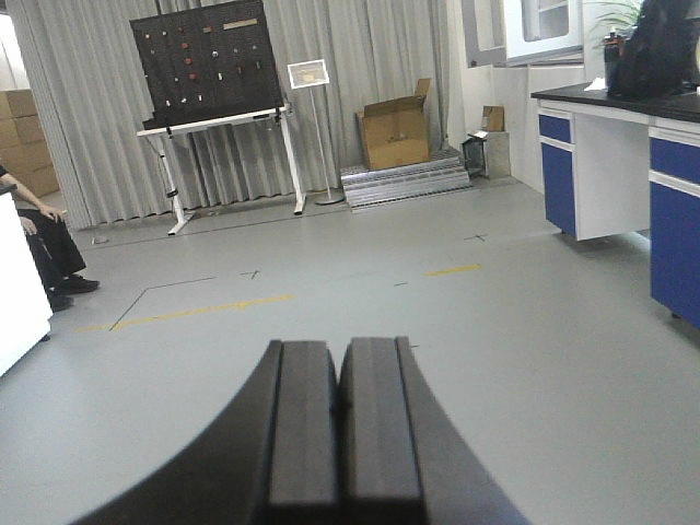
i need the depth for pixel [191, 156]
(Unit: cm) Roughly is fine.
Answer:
478 cm
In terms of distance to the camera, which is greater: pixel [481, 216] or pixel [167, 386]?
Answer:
pixel [481, 216]
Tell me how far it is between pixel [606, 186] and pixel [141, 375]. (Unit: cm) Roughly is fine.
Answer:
213 cm
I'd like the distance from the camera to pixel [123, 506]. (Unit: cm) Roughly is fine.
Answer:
7 cm
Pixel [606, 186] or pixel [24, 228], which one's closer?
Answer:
pixel [606, 186]
